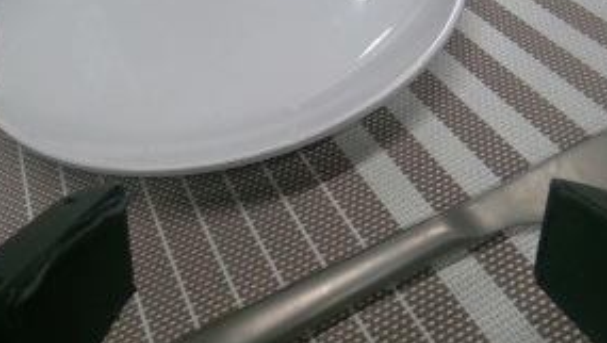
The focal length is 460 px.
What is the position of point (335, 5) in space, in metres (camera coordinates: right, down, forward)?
(0.013, -0.068, 0.191)

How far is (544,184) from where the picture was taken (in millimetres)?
134

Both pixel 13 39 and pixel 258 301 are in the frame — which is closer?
pixel 258 301

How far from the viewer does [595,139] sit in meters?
0.141

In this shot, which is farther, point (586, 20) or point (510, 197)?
point (586, 20)

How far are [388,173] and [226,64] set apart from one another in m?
0.076

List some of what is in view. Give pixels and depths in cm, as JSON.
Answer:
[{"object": "white plate", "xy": [216, 37], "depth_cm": 18.7}]

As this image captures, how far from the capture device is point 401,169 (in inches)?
5.75

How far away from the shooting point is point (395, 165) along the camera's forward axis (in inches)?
5.79

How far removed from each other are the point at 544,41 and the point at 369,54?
0.212ft

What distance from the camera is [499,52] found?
17.1cm

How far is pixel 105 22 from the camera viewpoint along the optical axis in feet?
0.657

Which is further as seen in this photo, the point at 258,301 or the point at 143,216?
the point at 143,216

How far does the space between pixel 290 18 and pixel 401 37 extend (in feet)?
0.159

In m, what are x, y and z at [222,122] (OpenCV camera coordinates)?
(-0.028, -0.017, 0.157)

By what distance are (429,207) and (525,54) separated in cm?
7.5

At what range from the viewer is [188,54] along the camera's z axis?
18.3cm

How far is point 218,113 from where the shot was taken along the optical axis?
161 mm
